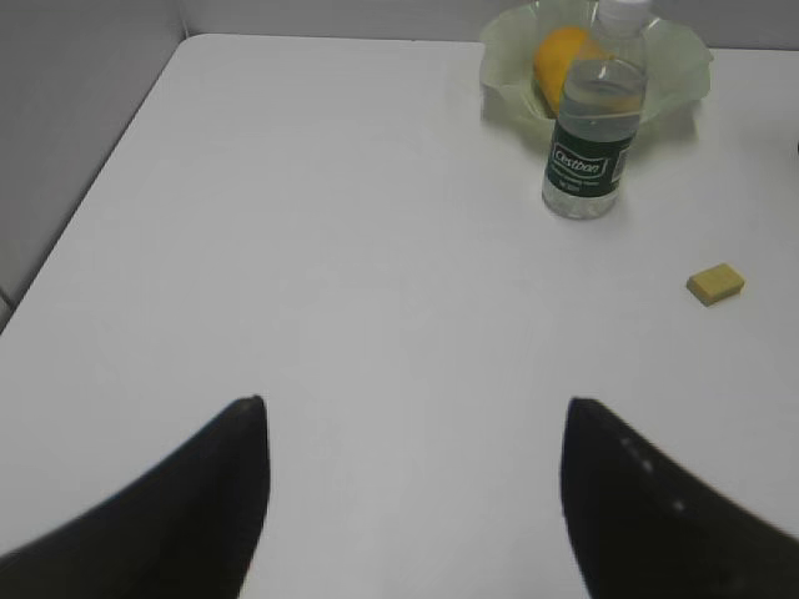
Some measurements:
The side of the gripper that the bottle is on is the right.
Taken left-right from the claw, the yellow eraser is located 22.0cm to the right.
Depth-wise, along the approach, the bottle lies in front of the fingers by 34.0cm.
